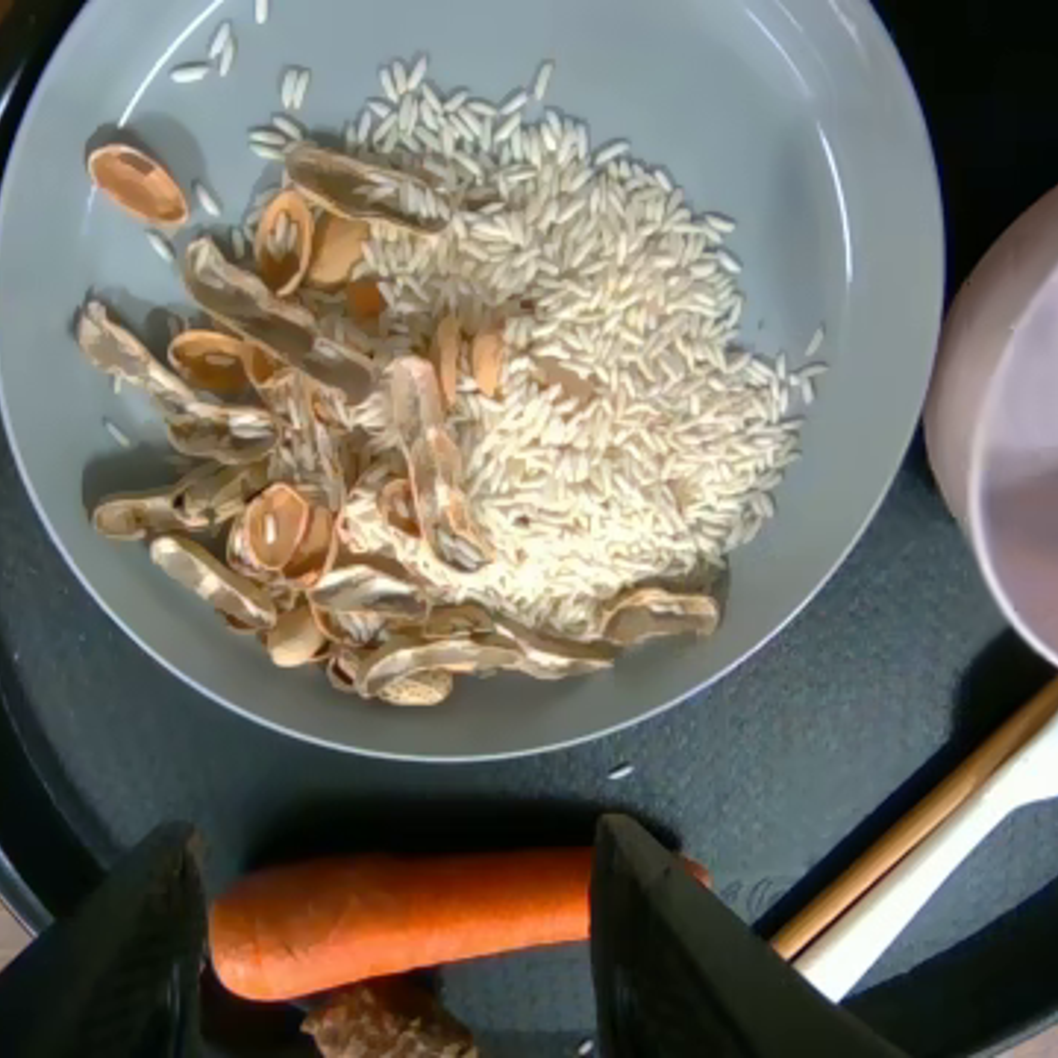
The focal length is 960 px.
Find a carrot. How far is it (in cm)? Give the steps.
Location: (327, 924)
Edge pixels: (393, 860), (415, 969)
Span in pixels = sqrt((415 - 393)^2 + (969 - 860)^2) = 111 px
Actual span: about 2.8 cm
Depth = focal length * actual span / span in pixels = 960 * 2.8 / 111 = 24.2 cm
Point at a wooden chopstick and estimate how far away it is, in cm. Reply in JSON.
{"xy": [1006, 739], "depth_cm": 24.9}
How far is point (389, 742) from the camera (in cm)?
23.0
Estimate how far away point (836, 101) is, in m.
0.179
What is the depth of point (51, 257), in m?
0.184
